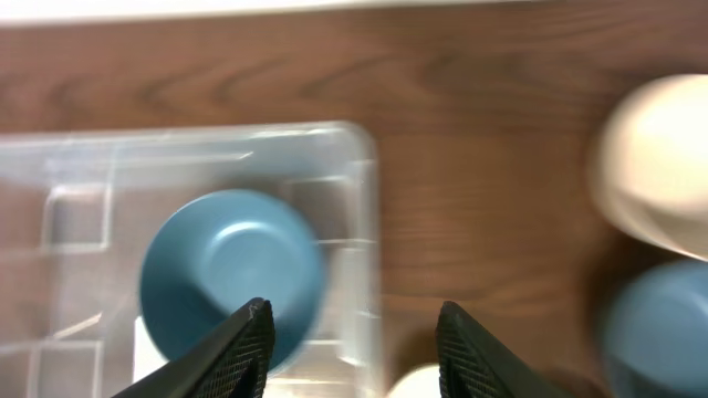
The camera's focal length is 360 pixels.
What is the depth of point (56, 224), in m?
0.41
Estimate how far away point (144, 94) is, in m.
0.42
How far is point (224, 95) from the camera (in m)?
0.42
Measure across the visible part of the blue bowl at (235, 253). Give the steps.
Physical size: about 16.0 cm
Edges: (142, 268), (323, 286)
Apparent size = sqrt((323 - 142)^2 + (286 - 268)^2) = 182 px
